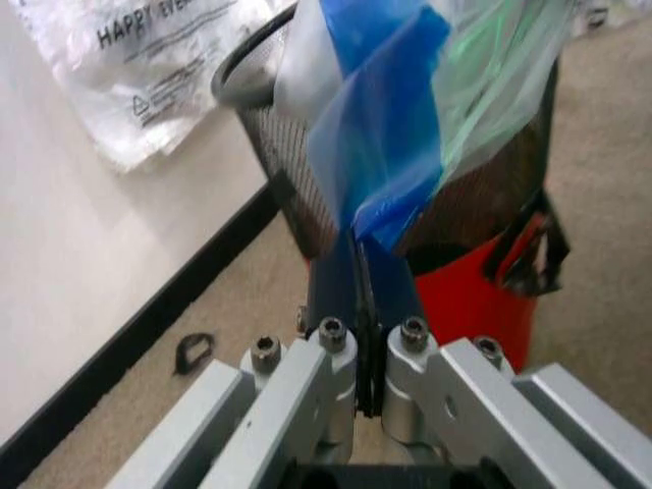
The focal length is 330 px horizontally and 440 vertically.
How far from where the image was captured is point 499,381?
0.068 meters

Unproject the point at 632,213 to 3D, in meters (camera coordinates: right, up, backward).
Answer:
(0.350, 0.031, -0.374)

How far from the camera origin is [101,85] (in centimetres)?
37.8

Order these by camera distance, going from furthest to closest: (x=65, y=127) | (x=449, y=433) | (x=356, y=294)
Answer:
(x=65, y=127), (x=356, y=294), (x=449, y=433)

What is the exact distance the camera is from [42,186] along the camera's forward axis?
0.405 meters

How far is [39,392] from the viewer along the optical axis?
43.9cm

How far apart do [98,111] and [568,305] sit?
1.766 ft

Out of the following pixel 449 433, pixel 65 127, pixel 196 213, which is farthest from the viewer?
pixel 196 213

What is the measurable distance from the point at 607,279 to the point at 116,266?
607 mm

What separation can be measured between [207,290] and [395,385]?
20.64 inches

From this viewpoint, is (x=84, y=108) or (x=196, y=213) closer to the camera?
(x=84, y=108)

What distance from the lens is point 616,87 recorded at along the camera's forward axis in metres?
0.517

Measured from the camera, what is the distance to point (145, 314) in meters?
0.509

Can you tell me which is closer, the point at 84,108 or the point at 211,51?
the point at 84,108

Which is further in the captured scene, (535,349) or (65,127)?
(65,127)

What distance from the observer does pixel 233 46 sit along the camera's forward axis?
0.482 metres

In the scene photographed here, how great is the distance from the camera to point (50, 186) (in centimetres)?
41.1

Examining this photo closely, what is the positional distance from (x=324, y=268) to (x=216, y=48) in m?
0.436

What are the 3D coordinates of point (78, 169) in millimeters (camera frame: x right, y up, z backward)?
(-319, 78, -427)

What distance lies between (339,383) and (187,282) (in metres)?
0.514

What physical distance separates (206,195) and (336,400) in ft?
1.675

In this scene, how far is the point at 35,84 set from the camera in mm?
385

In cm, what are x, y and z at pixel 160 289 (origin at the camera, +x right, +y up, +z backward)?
(-26.0, -4.9, -52.4)
